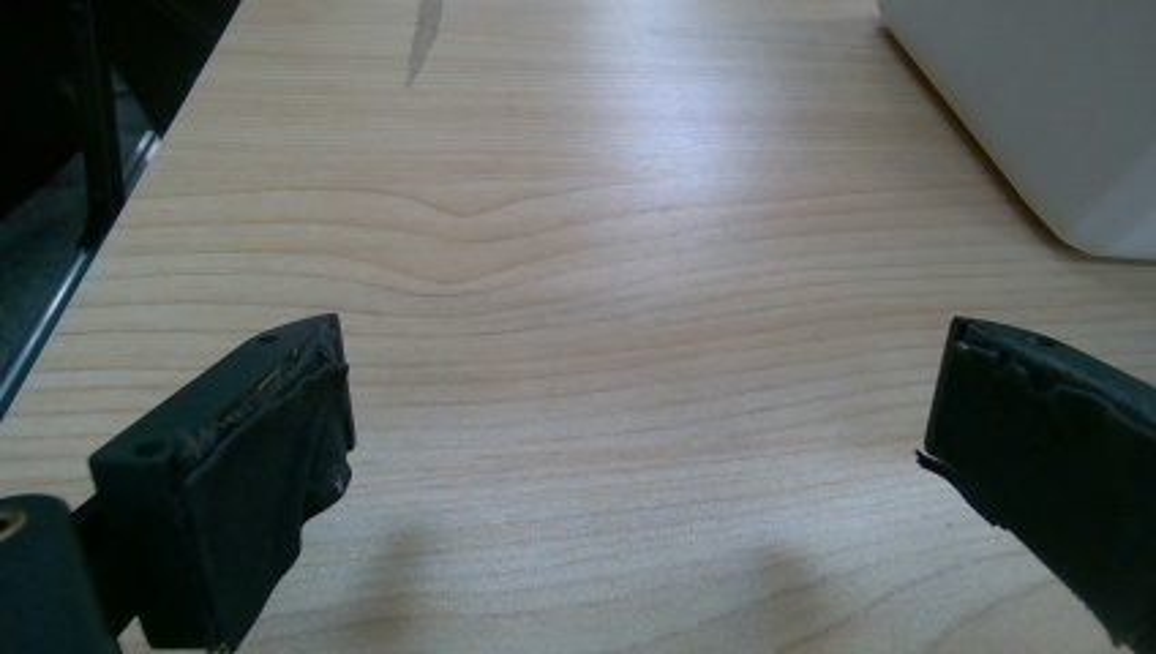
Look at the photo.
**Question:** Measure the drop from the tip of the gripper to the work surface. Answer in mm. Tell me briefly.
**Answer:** The tool tip's height over the work surface is 20 millimetres.

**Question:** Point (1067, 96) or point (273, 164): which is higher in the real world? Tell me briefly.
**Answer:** The one that's higher is point (1067, 96).

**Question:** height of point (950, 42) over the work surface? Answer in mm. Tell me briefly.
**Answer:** Point (950, 42) is 21 millimetres above the work surface.

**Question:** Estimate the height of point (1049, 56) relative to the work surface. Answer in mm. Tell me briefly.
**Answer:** Measured up from the work surface, point (1049, 56) is at 38 millimetres.

